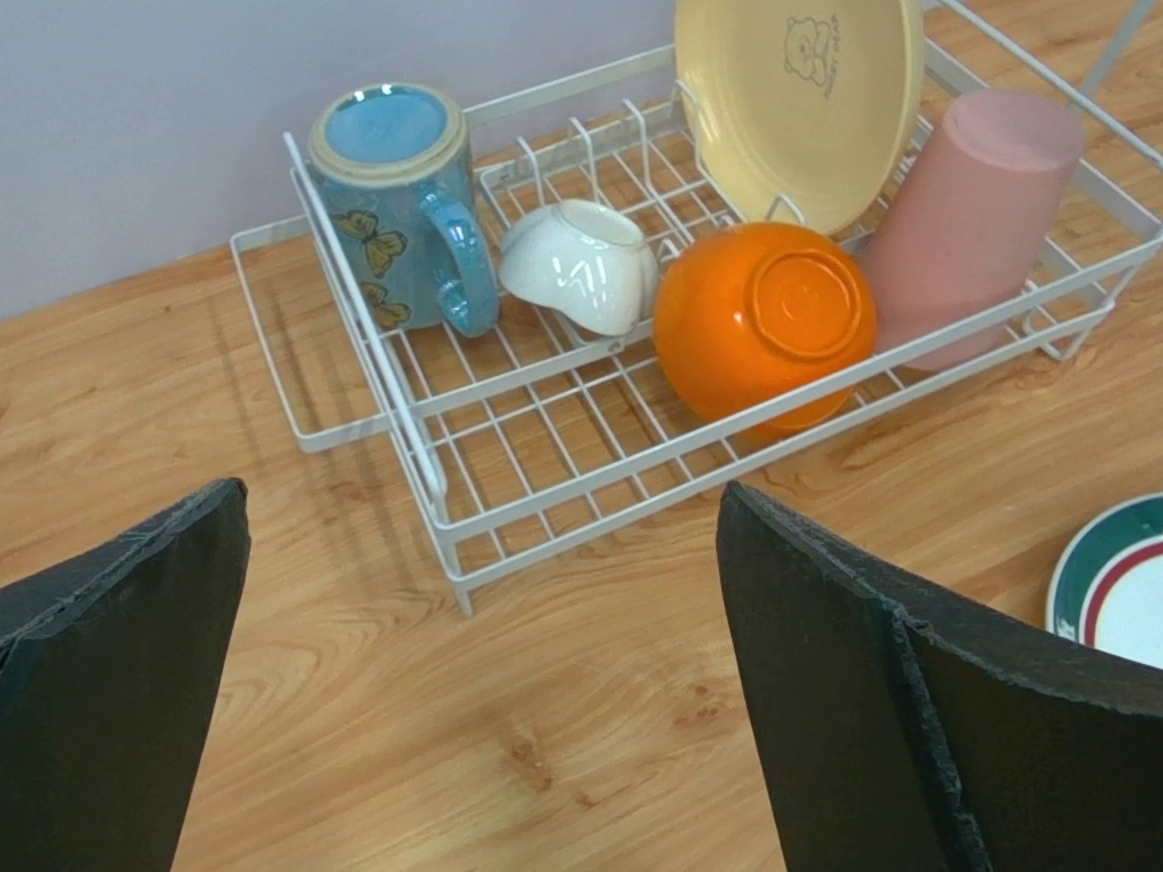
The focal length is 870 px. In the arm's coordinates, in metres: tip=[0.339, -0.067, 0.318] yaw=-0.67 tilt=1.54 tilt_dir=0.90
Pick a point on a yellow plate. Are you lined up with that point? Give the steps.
Yellow plate: at (799, 63)
Going straight down, the gripper lands at: (552, 857)
Offset right in the image ≈ 0.161 m
Offset up in the image ≈ 0.373 m
Image right, in the arm's axes = (cos(yaw), sin(yaw)) = (cos(-0.67), sin(-0.67)) = (0.784, -0.621)
Image up, in the arm's axes = (-sin(yaw), cos(yaw)) = (0.621, 0.784)
Move = offset right × image right + offset up × image up = 0.161 × (0.784, -0.621) + 0.373 × (0.621, 0.784) = (0.358, 0.192) m
New position = tip + move = (0.339, -0.067) + (0.358, 0.192) = (0.697, 0.125) m
Length of the move = √(0.358² + 0.192²) = 0.406 m
Lined up (within 0.02 m)? 0.406 ≥ 0.02, so no
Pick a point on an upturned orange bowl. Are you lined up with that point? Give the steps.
Upturned orange bowl: at (762, 322)
Going straight down, the gripper lands at: (552, 857)
Offset right in the image ≈ 0.113 m
Offset up in the image ≈ 0.204 m
Image right, in the arm's axes = (cos(yaw), sin(yaw)) = (cos(-0.67), sin(-0.67)) = (0.784, -0.621)
Image up, in the arm's axes = (-sin(yaw), cos(yaw)) = (0.621, 0.784)
Move = offset right × image right + offset up × image up = 0.113 × (0.784, -0.621) + 0.204 × (0.621, 0.784) = (0.215, 0.090) m
New position = tip + move = (0.339, -0.067) + (0.215, 0.090) = (0.554, 0.023) m
Length of the move = √(0.215² + 0.090²) = 0.233 m
Lined up (within 0.02 m)? 0.233 ≥ 0.02, so no
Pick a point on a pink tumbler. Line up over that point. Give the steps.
Pink tumbler: at (972, 212)
Going straight down, the gripper lands at: (552, 857)
Offset right in the image ≈ 0.212 m
Offset up in the image ≈ 0.238 m
Image right, in the arm's axes = (cos(yaw), sin(yaw)) = (cos(-0.67), sin(-0.67)) = (0.784, -0.621)
Image up, in the arm's axes = (-sin(yaw), cos(yaw)) = (0.621, 0.784)
Move = offset right × image right + offset up × image up = 0.212 × (0.784, -0.621) + 0.238 × (0.621, 0.784) = (0.314, 0.055) m
New position = tip + move = (0.339, -0.067) + (0.314, 0.055) = (0.653, -0.012) m
Length of the move = √(0.314² + 0.055²) = 0.319 m
Lined up to begin with (within 0.02 m)? 0.319 ≥ 0.02, so no
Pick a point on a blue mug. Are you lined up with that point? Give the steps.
Blue mug: at (392, 212)
Going straight down, the gripper lands at: (552, 857)
Offset right in the image ≈ -0.064 m
Offset up in the image ≈ 0.271 m
Image right, in the arm's axes = (cos(yaw), sin(yaw)) = (cos(-0.67), sin(-0.67)) = (0.784, -0.621)
Image up, in the arm's axes = (-sin(yaw), cos(yaw)) = (0.621, 0.784)
Move = offset right × image right + offset up × image up = -0.064 × (0.784, -0.621) + 0.271 × (0.621, 0.784) = (0.118, 0.252) m
New position = tip + move = (0.339, -0.067) + (0.118, 0.252) = (0.457, 0.185) m
Length of the move = √(0.118² + 0.252²) = 0.278 m
Lined up (within 0.02 m)? 0.278 ≥ 0.02, so no
